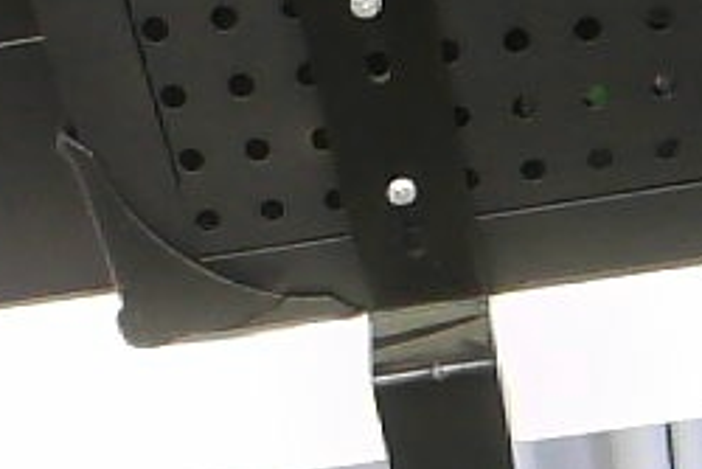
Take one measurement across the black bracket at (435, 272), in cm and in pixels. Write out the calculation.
Actual size ≈ 2.8 cm
Edge pixels: (368, 285), (478, 264)
Size in the image = √((478 - 368)² + (285 - 264)²) = 112 px
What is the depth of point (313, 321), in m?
0.359
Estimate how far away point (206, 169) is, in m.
0.336
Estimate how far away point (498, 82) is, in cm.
32.3
